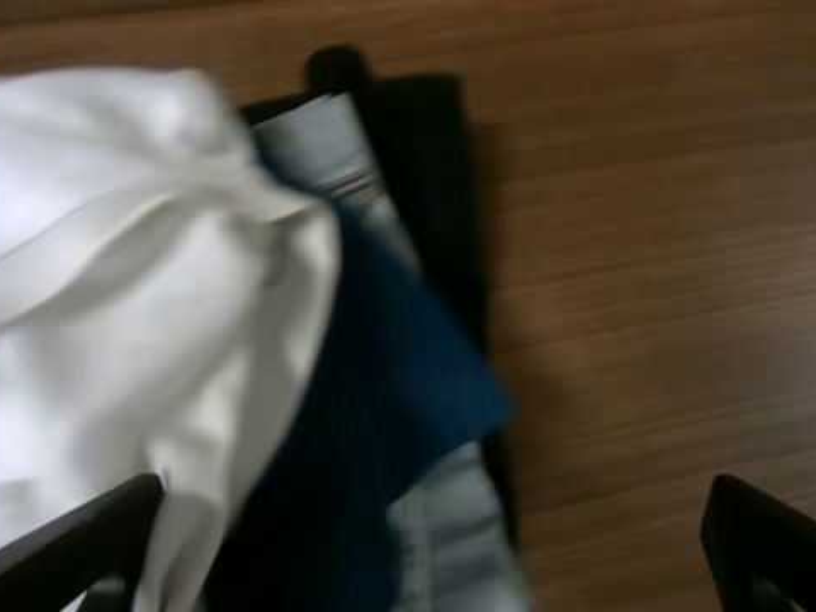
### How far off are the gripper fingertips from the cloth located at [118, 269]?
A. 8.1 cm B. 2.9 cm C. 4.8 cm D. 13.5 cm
A. 8.1 cm

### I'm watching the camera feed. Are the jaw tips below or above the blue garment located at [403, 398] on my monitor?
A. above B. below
B. below

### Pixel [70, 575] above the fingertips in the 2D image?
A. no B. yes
A. no

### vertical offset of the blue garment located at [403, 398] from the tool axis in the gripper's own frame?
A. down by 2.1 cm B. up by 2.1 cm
A. down by 2.1 cm

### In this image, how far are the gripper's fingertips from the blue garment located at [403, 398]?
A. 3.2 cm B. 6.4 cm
B. 6.4 cm

